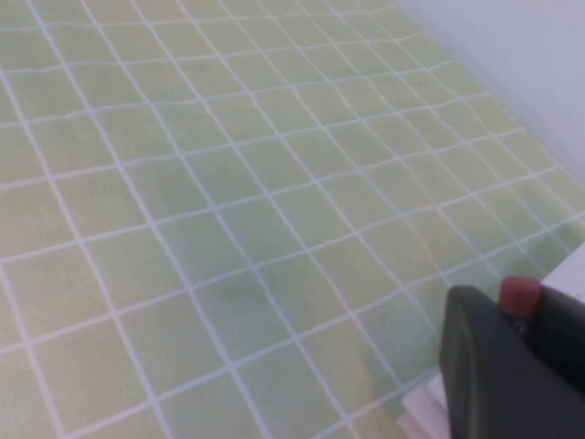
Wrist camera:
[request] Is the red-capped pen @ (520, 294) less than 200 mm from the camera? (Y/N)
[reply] Y.
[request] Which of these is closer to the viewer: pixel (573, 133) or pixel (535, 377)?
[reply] pixel (535, 377)
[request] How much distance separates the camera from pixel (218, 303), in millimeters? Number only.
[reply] 292
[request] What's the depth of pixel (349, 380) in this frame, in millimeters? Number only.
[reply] 285
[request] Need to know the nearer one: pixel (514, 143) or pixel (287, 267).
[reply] pixel (287, 267)
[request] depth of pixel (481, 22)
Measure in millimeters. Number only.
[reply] 523
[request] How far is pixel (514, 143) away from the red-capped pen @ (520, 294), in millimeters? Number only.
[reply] 405
